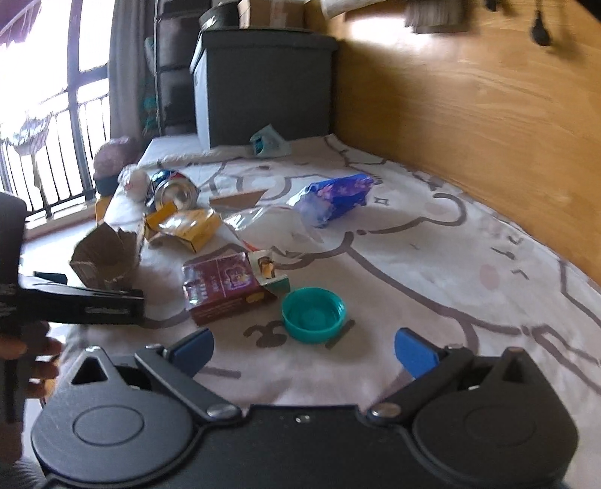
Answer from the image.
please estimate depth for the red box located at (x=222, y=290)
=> Approx. 22.4 cm
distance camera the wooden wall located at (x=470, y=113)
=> Approx. 36.8 cm
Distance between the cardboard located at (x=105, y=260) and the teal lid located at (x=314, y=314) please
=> Approx. 22.1 cm
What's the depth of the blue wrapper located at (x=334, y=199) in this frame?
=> Approx. 35.0 cm
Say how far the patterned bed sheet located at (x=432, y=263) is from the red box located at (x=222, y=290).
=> Approx. 22.2 cm
